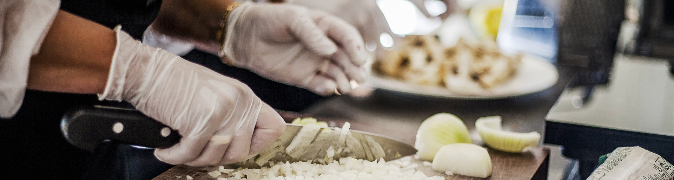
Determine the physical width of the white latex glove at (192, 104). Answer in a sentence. I'd put it at 82 millimeters.
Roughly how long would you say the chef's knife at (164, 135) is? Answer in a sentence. That's around 281 millimeters.
